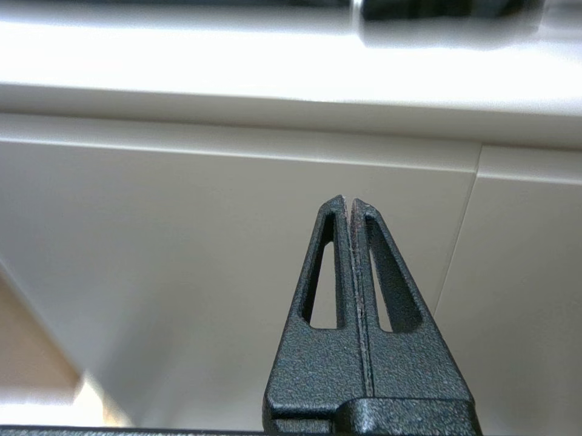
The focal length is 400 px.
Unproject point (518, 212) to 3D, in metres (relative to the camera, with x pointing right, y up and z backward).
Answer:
(0.188, 0.004, -0.312)

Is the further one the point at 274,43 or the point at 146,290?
the point at 146,290

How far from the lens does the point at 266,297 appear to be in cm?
46.2

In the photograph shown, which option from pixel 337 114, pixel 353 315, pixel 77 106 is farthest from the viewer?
pixel 77 106

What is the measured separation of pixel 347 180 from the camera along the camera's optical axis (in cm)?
33.0

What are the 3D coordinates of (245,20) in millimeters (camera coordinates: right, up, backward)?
(-44, 196, -394)

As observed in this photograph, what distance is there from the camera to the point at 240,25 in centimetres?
39.4

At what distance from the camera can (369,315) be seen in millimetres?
87

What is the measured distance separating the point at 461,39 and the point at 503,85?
0.092 metres

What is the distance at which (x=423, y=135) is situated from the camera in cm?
28.9

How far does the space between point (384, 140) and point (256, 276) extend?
21.6 cm

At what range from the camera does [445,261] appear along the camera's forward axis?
0.367 meters

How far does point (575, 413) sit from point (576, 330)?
19.2 centimetres

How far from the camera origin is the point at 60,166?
389 mm

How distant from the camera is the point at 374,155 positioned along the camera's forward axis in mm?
311

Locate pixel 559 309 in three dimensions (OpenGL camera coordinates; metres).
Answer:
(0.272, -0.093, -0.376)

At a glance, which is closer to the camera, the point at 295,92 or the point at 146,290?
the point at 295,92

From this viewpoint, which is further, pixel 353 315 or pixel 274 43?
pixel 274 43

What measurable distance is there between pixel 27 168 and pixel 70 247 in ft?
0.370

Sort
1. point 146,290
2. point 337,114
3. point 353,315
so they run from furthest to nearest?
point 146,290 → point 337,114 → point 353,315

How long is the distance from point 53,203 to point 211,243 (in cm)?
17.1

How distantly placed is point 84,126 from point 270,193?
174mm

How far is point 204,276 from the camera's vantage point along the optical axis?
1.515 ft
